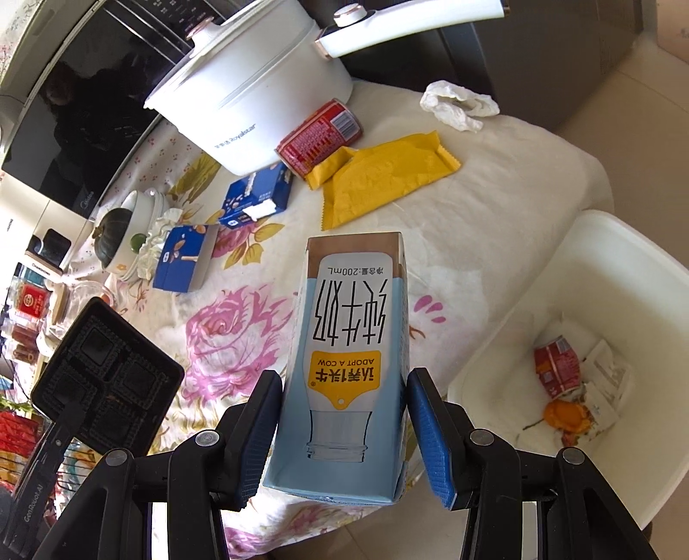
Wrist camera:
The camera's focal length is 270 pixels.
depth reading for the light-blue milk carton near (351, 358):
11.0 centimetres.
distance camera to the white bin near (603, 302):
27.4 centimetres.
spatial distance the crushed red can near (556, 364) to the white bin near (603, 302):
12.3 centimetres.
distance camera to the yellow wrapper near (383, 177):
25.0 centimetres.
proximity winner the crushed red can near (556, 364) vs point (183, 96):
Point (183, 96).
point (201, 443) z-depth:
7.0 centimetres.
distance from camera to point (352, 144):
31.3 centimetres.
